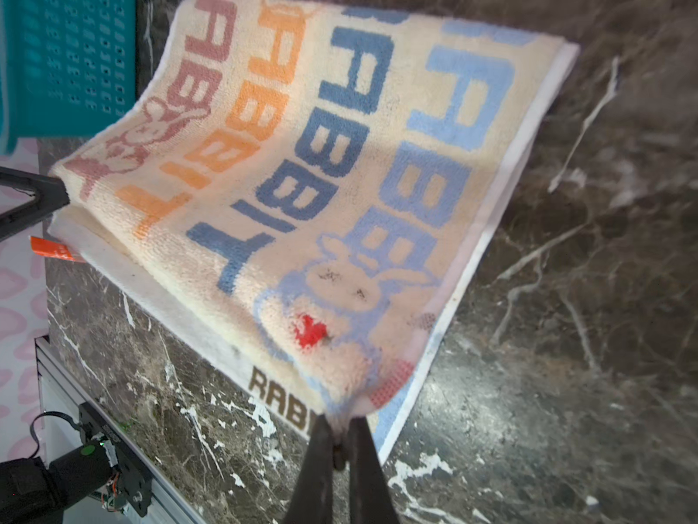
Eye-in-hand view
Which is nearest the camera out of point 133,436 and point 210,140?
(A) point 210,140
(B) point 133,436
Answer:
A
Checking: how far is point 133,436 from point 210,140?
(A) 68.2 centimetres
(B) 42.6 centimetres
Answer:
B
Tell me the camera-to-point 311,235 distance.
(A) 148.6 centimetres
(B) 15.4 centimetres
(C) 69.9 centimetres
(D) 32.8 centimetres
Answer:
B
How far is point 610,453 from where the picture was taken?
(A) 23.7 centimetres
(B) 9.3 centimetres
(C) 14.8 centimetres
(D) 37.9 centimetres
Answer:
C
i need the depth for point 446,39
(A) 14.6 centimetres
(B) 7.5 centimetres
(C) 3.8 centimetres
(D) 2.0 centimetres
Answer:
A
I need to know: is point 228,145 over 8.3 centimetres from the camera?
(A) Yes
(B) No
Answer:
A
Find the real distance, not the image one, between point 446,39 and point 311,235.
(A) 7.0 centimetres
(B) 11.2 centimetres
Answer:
B
